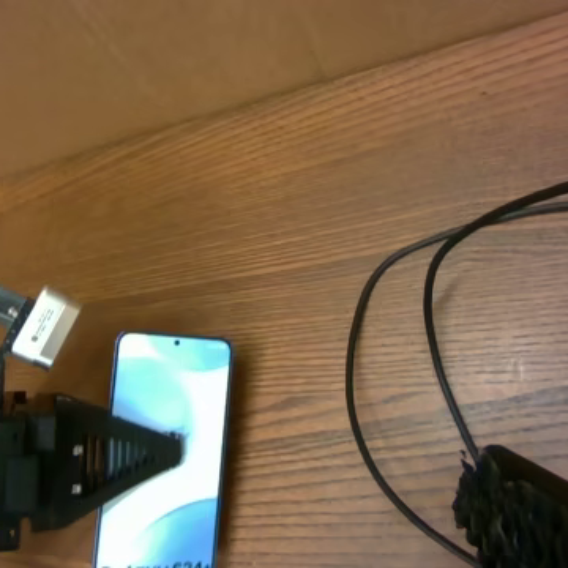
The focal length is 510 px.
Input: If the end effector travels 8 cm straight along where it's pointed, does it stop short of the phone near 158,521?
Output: Yes
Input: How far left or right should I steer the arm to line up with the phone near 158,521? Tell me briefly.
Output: Around 4.5 cm left.
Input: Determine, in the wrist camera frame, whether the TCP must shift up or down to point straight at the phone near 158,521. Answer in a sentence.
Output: It's down.
